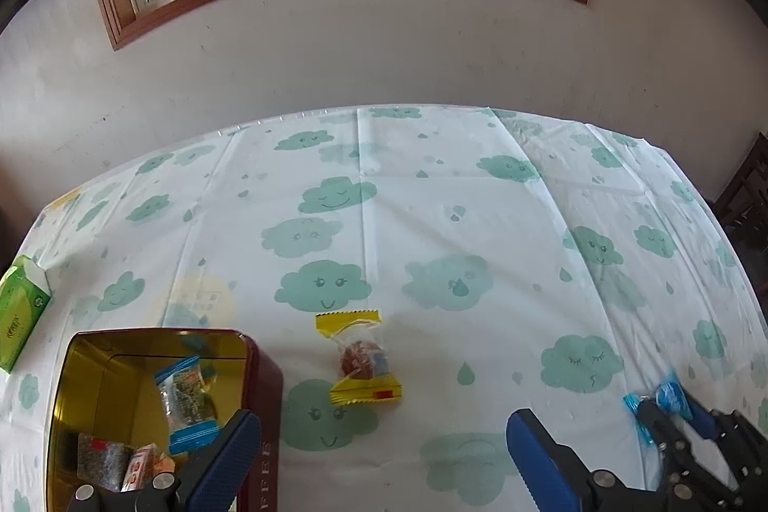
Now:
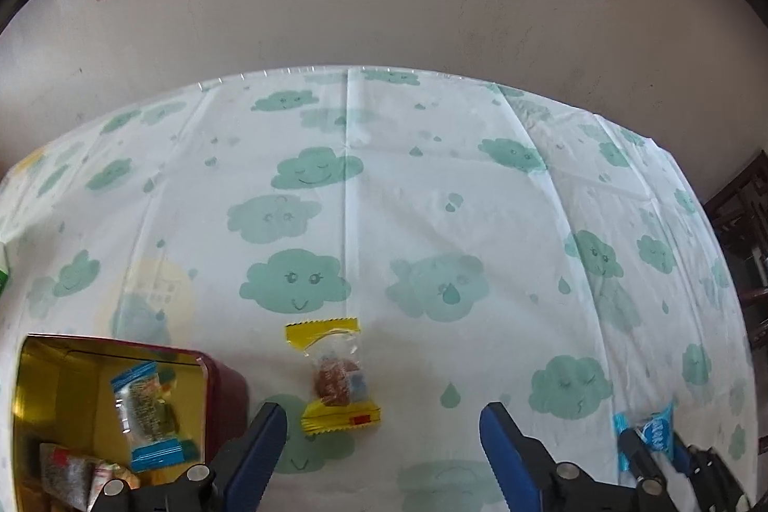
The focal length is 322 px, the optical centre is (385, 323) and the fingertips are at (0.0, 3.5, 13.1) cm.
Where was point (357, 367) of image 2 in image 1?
[378, 347]
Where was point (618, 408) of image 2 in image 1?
[632, 382]
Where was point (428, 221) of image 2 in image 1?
[436, 229]
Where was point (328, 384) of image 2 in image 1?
[353, 359]
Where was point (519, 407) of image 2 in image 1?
[532, 384]
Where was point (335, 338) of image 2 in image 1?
[359, 327]
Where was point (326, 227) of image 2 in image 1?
[348, 241]
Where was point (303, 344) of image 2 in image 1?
[331, 331]
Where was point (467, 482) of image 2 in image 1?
[488, 454]
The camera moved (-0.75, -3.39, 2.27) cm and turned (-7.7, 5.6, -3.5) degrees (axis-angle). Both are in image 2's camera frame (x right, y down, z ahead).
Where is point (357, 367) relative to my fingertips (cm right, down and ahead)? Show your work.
Same point in image 1: (378, 347)
Lens distortion: small
Without the rotation = (378, 347) rotated by (7.7, -5.6, 3.5) degrees = (346, 302)
Parallax in y = 302 - 367 = -65 px
Pixels from centre = 302 - 323 = -21 px
Depth = (focal length * move down - pixels from centre * move ahead) / parallax = (322 * (-3.39) - (-21) * 2.27) / (-65) = (-1091.58 - (-47.67)) / (-65) = -1043.91 / (-65) = 16.1 cm
Right of the camera = (x - centre x) * depth / focal length = (357 - 385) * 16.1 / 322 = -1.4 cm
Down from the camera = (y - centre y) * depth / focal length = (367 - 323) * 16.1 / 322 = 2.2 cm
From the fingertips = (right, down, depth) - fingertips = (-1.4, 2.2, 16.1) - (0.0, 3.5, 13.1) = (-1.4, -1.3, 3.0) cm
Between the fingers? no
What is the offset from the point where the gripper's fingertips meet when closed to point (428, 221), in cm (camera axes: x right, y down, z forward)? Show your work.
Same point in image 1: (436, 229)
Lens distortion: small
Without the rotation = (436, 229) rotated by (7.7, -5.6, 3.5) degrees = (413, 184)
Parallax in y = 184 - 221 = -37 px
Pixels from centre = 184 - 323 = -139 px
Depth = (focal length * move down - pixels from centre * move ahead) / parallax = (322 * (-3.39) - (-139) * 2.27) / (-37) = (-1091.58 - (-315.53)) / (-37) = -776.05 / (-37) = 21.0 cm
Right of the camera: about 2.9 cm
Down from the camera: about -6.9 cm
From the fingertips = (right, down, depth) - fingertips = (2.9, -6.9, 21.0) - (0.0, 3.5, 13.1) = (2.9, -10.4, 7.9) cm
Between the fingers? no
